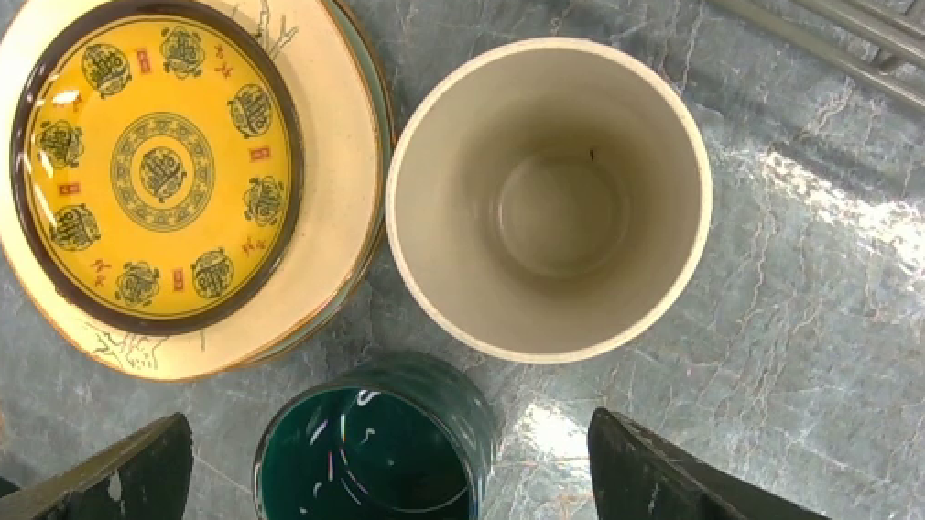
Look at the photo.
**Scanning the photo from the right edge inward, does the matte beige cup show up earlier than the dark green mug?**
yes

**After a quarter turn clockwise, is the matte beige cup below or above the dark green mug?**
below

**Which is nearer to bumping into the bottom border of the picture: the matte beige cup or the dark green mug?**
the dark green mug

